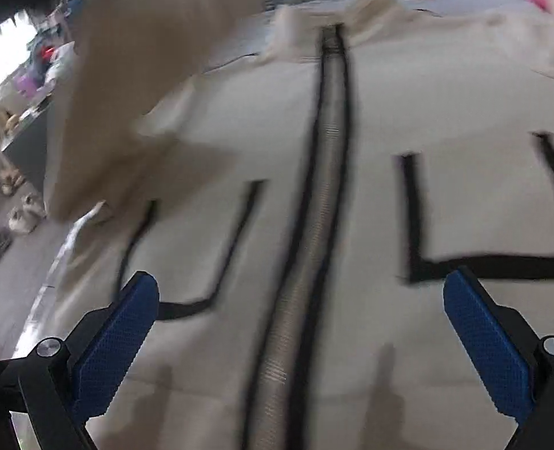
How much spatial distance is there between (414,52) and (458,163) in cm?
18.8

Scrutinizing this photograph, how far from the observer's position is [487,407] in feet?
0.424

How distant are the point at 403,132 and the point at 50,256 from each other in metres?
1.429

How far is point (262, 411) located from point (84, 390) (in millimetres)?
117

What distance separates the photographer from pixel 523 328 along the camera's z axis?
0.073 meters

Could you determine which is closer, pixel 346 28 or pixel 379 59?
pixel 379 59

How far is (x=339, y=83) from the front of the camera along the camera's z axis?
13.49 inches

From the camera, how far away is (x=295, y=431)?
0.508ft

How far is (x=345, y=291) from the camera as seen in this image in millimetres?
193

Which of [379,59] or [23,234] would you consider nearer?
[379,59]

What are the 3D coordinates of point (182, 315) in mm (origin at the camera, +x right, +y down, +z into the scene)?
(-62, 61, 221)

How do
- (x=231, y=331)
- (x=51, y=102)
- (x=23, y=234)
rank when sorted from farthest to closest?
(x=23, y=234) > (x=51, y=102) > (x=231, y=331)

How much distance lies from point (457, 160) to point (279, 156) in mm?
146

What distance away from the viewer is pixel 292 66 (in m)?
0.405

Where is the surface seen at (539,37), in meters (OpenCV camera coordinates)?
(0.288, -0.195, 0.263)

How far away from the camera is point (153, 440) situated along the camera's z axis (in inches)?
6.83

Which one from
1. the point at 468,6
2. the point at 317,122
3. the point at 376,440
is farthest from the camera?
the point at 468,6

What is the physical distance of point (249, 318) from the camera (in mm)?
202

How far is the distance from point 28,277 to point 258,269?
142.9 cm

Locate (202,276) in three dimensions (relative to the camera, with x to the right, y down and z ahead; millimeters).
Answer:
(-52, 36, 239)

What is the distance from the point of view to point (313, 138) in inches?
11.69

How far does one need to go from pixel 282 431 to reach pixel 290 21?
44.1 cm

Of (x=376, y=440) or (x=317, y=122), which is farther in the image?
(x=317, y=122)
